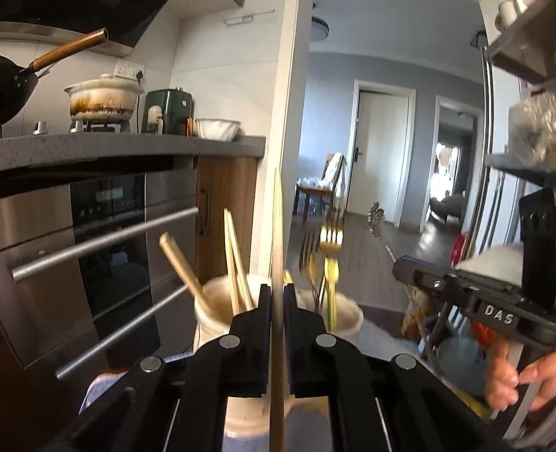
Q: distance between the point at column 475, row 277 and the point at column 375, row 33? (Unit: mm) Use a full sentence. Between the point at column 475, row 277 and the point at column 375, row 33, the distance is 3572 mm.
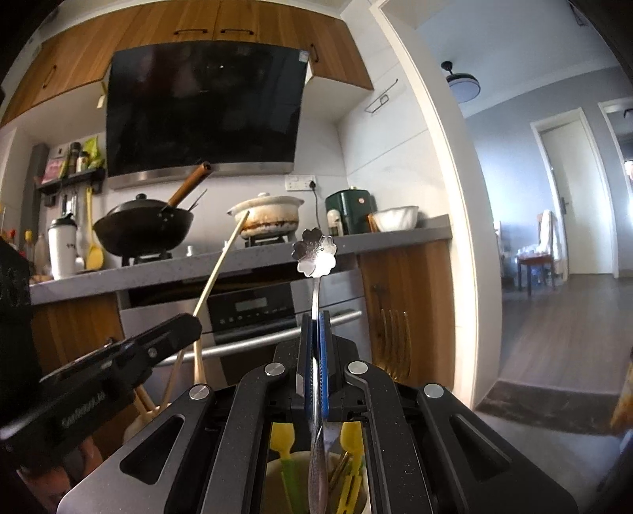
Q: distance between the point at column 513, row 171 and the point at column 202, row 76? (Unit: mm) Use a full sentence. Between the point at column 513, row 171 and the point at column 202, row 76, the distance is 3534 mm.
